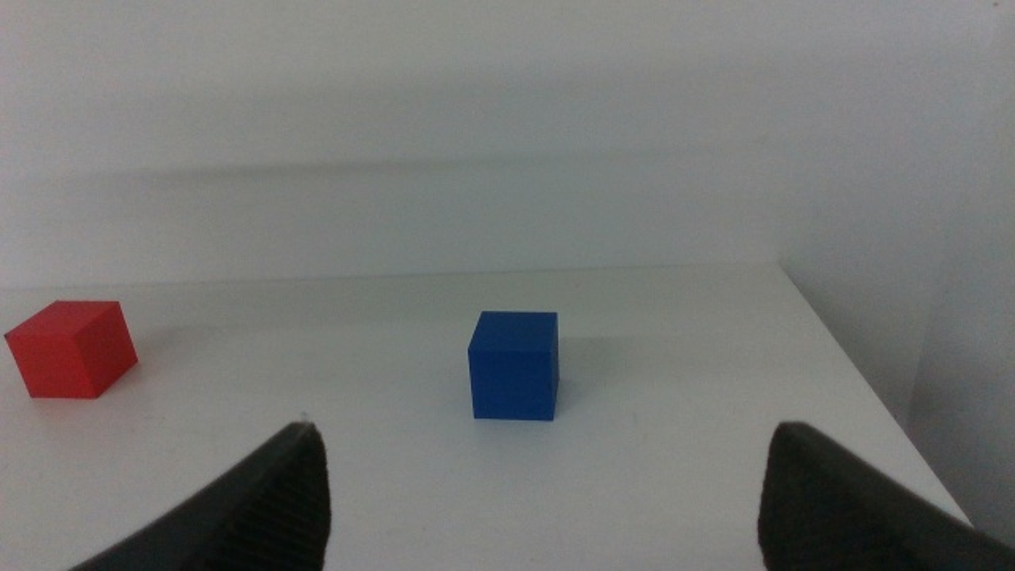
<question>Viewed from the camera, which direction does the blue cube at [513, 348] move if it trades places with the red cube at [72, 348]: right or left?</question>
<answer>Left.</answer>
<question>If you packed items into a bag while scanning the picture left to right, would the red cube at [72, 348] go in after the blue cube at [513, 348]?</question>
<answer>No.</answer>
